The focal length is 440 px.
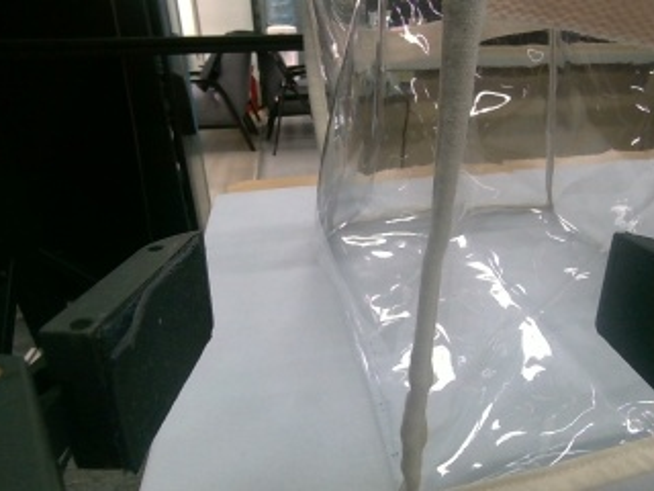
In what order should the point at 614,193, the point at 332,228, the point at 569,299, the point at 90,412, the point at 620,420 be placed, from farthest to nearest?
the point at 614,193, the point at 332,228, the point at 569,299, the point at 620,420, the point at 90,412

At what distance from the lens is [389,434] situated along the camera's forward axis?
0.18m

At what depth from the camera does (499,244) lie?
0.32 metres

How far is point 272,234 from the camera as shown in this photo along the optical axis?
0.36 metres

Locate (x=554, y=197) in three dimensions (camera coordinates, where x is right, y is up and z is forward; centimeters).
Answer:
(21.8, 4.6, 40.9)

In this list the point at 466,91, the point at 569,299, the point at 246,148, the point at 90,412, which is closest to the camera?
the point at 90,412

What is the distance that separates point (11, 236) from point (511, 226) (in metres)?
1.22

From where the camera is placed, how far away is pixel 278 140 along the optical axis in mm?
2883

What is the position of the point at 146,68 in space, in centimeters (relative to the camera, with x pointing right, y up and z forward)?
(-46.9, 46.1, 117.7)

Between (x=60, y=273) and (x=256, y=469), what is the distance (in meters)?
1.30

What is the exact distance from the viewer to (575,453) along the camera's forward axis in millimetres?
165

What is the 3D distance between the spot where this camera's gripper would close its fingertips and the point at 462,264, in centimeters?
20.3

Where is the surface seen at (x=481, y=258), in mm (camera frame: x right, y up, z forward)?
(108, -9, 304)

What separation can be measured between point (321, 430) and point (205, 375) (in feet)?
0.22

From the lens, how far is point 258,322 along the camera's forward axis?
0.25m

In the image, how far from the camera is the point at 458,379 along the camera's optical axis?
20.4cm

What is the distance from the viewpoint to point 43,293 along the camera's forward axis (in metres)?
1.24

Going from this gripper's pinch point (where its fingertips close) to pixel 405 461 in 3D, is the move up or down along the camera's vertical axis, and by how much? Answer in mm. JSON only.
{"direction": "down", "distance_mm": 62}

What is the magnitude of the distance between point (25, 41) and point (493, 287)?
1009mm

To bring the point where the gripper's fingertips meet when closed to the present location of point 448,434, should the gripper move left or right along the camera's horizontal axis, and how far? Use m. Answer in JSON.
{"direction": "right", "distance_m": 0.031}

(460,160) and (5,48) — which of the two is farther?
(5,48)

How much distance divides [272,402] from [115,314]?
145 millimetres

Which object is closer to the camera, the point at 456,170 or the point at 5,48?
the point at 456,170

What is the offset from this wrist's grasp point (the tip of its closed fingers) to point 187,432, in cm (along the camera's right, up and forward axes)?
(-7.6, -7.1, 7.5)

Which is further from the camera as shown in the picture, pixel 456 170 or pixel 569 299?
pixel 569 299

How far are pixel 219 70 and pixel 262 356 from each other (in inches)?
117.03

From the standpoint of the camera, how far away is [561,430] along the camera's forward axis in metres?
0.17
